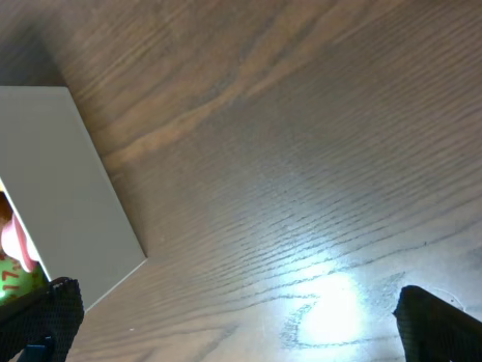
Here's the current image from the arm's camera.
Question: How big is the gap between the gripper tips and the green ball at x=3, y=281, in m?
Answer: 0.330 m.

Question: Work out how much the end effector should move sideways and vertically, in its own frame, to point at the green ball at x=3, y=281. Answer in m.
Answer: 0.229 m to the left; 0.150 m down.

